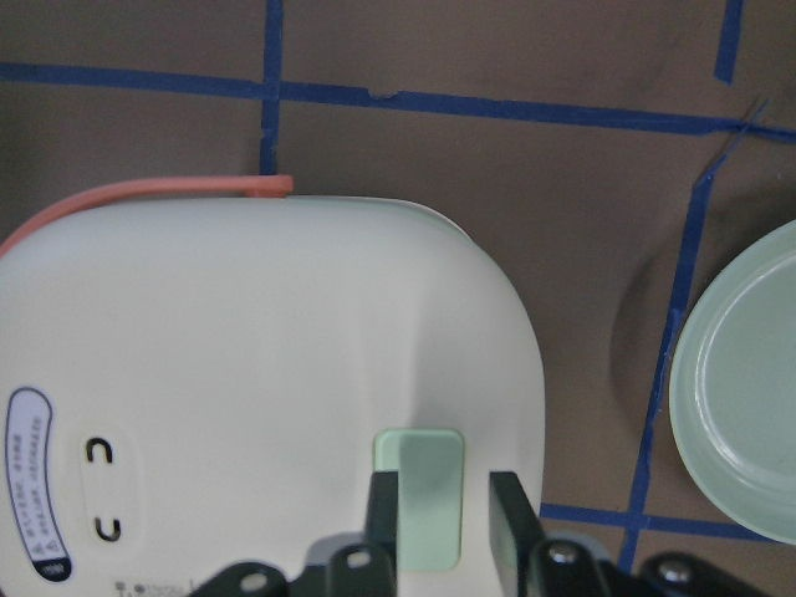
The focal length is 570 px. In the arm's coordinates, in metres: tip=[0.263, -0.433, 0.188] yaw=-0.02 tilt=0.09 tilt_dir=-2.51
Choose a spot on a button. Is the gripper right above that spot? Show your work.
Button: at (419, 499)
Where the gripper would land: (444, 503)
Offset right in the picture ≈ -0.007 m
Offset up in the picture ≈ 0.002 m
Picture right, in the arm's axes = (cos(yaw), sin(yaw)) = (cos(-0.02), sin(-0.02)) = (1.000, -0.020)
Picture up, in the arm's axes = (-sin(yaw), cos(yaw)) = (0.020, 1.000)
Move = offset right * picture right + offset up * picture up = -0.007 * (1.000, -0.020) + 0.002 * (0.020, 1.000) = (-0.007, 0.002) m
New position = tip + move = (0.263, -0.433) + (-0.007, 0.002) = (0.256, -0.431) m
Length of the move = sqrt((-0.007)^2 + 0.002^2) = 0.007 m
Lined up (within 0.02 m)? 0.007 < 0.02, so yes
